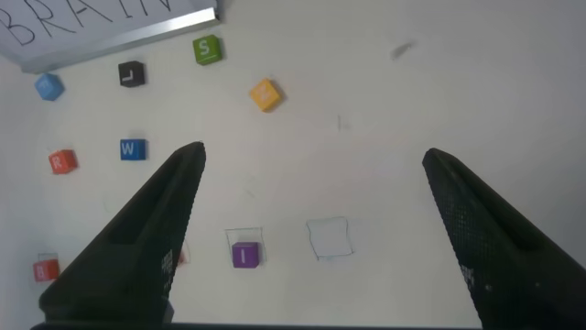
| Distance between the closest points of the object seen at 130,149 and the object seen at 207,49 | 13 cm |
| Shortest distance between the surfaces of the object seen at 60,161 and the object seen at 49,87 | 8 cm |
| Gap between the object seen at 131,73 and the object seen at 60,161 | 14 cm |
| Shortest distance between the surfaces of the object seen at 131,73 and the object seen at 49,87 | 12 cm |
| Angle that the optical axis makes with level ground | 76° |
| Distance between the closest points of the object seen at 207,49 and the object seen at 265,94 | 6 cm |
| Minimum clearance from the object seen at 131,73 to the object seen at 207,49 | 9 cm |
